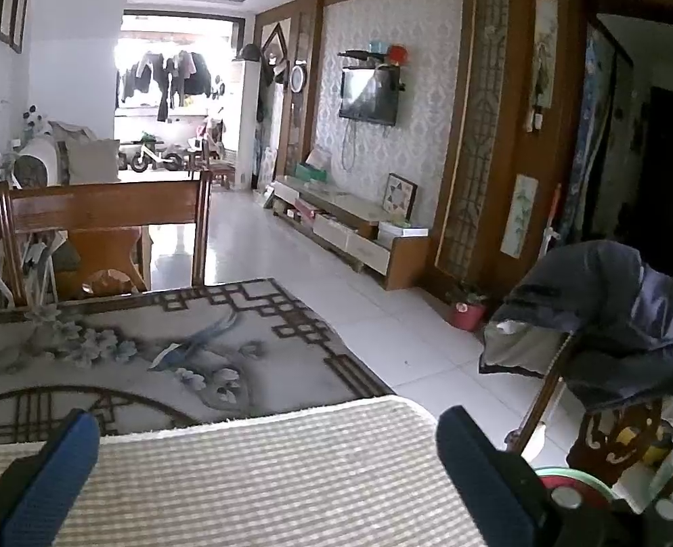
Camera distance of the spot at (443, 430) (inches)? 4.3
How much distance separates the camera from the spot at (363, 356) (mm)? 2038
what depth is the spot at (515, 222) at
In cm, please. 235.6
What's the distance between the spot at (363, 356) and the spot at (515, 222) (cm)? 123.7
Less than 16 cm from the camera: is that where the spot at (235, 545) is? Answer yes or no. no
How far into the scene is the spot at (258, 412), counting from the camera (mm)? 472
